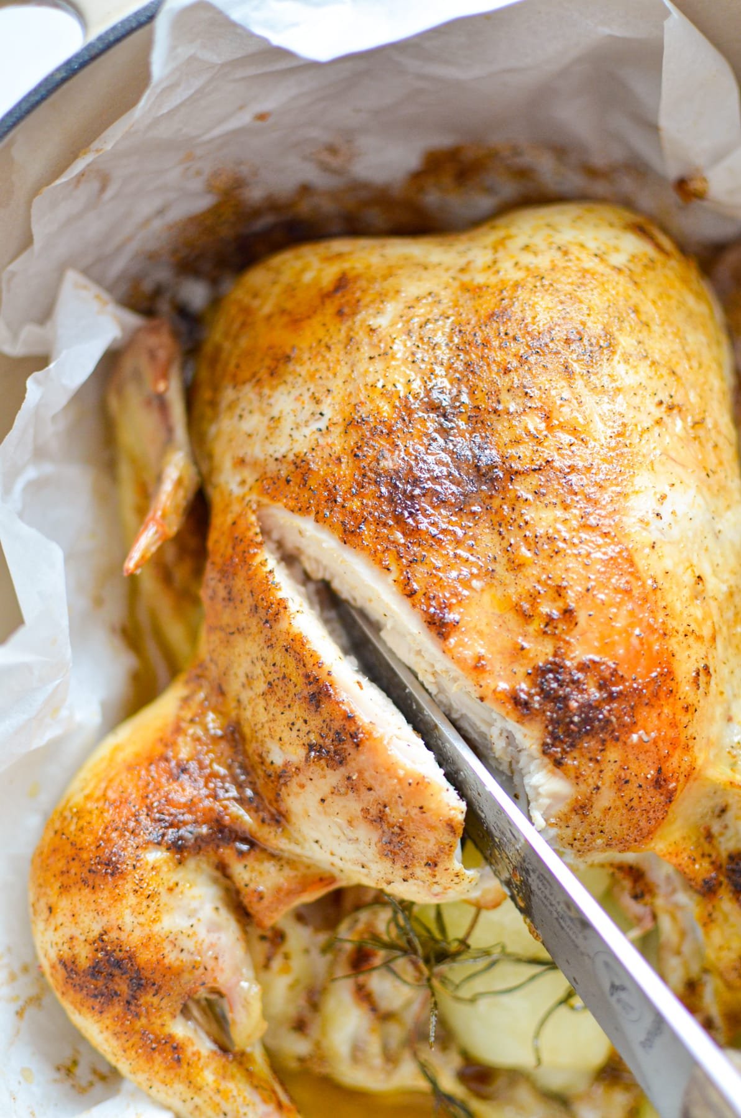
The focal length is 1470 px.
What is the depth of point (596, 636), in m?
0.339
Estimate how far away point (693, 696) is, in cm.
34.6
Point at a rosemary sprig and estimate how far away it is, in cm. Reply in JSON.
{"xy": [436, 957], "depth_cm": 40.3}
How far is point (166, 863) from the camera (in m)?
0.371
